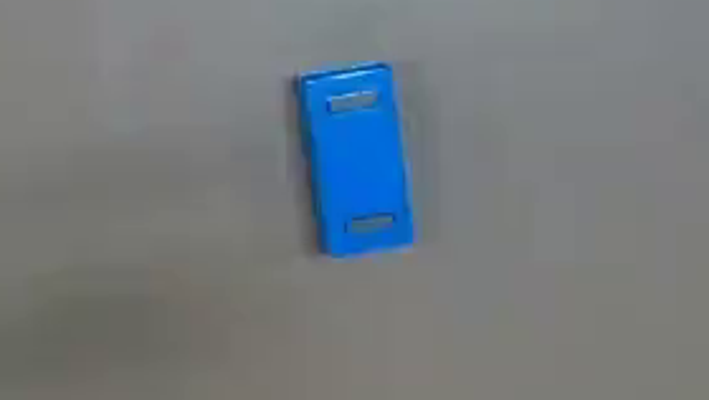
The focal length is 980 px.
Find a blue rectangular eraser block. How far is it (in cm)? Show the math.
Pixel: (345, 105)
Edge pixels: (343, 70), (368, 251)
Apparent span = √((368 - 343)² + (251 - 70)²) = 183 px
Actual span ≈ 10.8 cm
Depth = focal length · actual span / apparent span = 980 · 10.8 / 183 = 57.8 cm
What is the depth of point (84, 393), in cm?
61.6
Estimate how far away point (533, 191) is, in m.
0.601
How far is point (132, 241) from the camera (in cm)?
60.5
